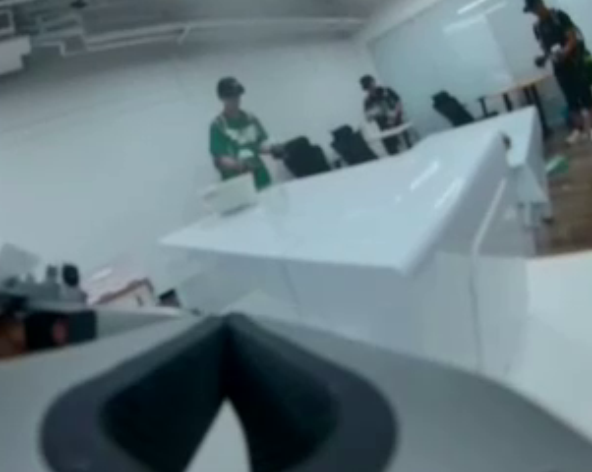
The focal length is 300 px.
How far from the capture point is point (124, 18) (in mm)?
2354

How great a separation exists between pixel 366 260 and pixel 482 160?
175 mm

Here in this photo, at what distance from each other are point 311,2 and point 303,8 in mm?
310

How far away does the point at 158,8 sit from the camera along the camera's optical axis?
2585 millimetres

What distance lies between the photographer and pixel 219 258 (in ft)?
1.080

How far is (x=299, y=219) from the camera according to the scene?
31.8 centimetres

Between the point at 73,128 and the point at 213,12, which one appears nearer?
the point at 73,128

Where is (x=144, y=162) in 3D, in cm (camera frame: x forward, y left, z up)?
(283.9, 162.6, 76.3)

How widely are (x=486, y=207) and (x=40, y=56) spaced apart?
12.580 feet

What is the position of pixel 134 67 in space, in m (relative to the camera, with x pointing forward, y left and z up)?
(2.693, 1.823, 1.914)

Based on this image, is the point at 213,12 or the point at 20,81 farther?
the point at 213,12

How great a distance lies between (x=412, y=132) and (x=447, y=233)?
4231mm

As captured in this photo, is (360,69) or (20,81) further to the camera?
(360,69)

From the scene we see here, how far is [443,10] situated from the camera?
12.679 ft

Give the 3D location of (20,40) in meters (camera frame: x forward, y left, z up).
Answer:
(1.443, 2.296, 1.584)

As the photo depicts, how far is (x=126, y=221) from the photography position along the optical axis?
2.754 metres

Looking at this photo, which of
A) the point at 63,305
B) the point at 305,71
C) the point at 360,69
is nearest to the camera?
the point at 63,305

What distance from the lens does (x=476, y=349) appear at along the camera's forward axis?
0.216 metres

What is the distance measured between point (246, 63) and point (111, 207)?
2.671 metres

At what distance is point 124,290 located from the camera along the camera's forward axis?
4.139 ft

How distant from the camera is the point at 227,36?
3.418 metres

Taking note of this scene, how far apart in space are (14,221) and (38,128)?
987mm

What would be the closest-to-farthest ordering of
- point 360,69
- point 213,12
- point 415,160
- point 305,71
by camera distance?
point 415,160 → point 213,12 → point 305,71 → point 360,69
